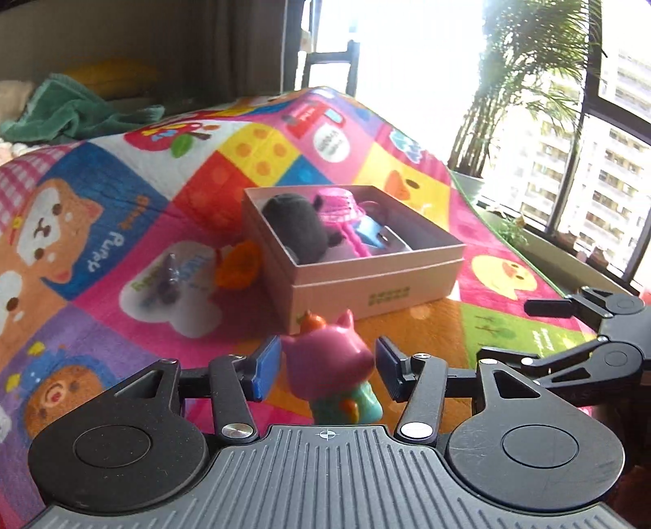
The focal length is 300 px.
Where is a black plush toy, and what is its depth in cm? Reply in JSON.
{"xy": [295, 221], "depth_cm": 30.4}
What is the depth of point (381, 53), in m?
2.27
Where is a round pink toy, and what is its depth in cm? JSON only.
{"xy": [330, 364], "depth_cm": 12.2}
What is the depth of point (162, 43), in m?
0.69
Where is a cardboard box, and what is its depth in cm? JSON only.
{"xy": [374, 285], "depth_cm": 26.8}
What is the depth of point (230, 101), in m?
0.71
